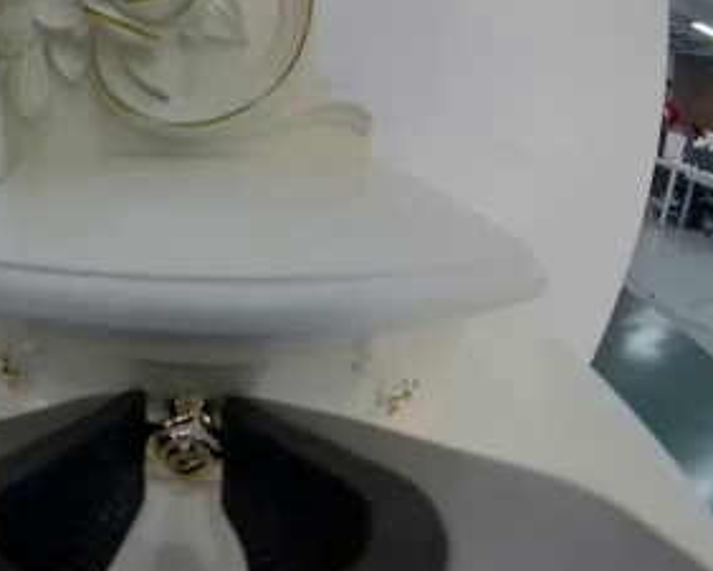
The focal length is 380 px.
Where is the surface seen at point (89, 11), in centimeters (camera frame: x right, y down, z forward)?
(-11.5, -13.0, 11.9)

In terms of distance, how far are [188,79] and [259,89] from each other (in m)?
0.036

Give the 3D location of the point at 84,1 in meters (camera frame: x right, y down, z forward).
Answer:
(-0.119, -0.137, 0.117)

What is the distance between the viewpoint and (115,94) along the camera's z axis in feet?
0.491

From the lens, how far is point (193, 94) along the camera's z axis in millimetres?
159

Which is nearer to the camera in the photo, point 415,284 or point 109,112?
point 415,284

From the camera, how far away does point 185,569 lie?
0.110 meters

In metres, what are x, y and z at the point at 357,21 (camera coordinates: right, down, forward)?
(0.010, -0.129, 0.169)

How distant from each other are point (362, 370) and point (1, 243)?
0.109 metres

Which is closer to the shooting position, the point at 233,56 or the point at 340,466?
the point at 340,466

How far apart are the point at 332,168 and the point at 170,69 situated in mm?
99

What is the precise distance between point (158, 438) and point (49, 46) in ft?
0.649

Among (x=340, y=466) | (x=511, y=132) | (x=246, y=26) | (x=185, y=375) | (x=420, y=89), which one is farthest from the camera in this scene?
(x=511, y=132)

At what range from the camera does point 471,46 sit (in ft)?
0.647

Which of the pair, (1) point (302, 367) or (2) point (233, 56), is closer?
(1) point (302, 367)

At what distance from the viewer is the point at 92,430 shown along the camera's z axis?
0.233 feet

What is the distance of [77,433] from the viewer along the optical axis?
0.068 meters

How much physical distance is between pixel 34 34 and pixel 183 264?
0.587 feet

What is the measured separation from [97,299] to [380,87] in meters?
0.176

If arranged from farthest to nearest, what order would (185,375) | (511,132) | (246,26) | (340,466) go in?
(511,132), (246,26), (185,375), (340,466)

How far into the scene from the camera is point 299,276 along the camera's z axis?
83mm

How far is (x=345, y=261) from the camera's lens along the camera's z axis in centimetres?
9.3

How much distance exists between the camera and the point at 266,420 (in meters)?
0.094
